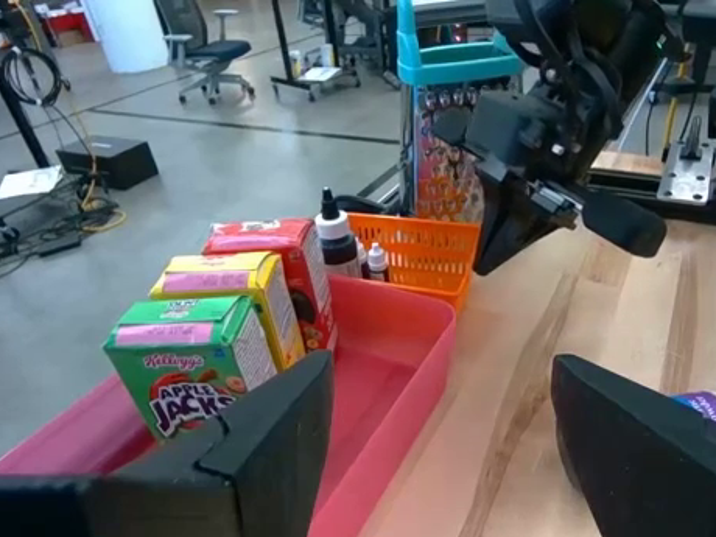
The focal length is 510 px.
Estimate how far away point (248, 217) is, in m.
2.544
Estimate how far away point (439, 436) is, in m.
0.350
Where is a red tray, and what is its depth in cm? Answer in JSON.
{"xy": [396, 324], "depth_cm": 39.6}
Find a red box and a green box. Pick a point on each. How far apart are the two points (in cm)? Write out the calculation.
Red box: at (280, 235), depth ≈ 34.5 cm
Green box: at (187, 349), depth ≈ 26.6 cm
Difference in the image plane ≈ 7.4 cm
Depth difference = 34.5 − 26.6 = 7.9 cm
Straight-line distance = √(difference in the image plane² + depth difference²) = √(7.4² + 7.9²) = 10.8 cm
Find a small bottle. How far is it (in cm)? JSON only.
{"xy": [379, 256], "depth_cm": 47.3}
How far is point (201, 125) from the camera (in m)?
3.823
